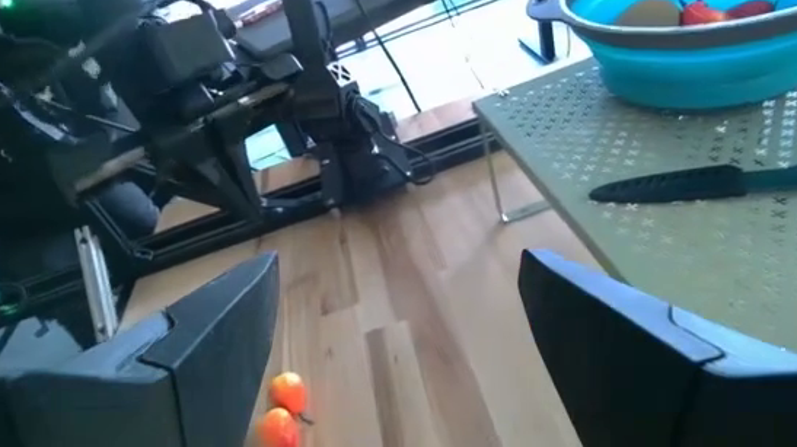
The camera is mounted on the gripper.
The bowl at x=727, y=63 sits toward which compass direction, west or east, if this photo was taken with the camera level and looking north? East
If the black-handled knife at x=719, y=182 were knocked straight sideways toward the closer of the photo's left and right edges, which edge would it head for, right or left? Right
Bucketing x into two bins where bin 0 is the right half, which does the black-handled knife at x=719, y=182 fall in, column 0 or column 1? Column 0
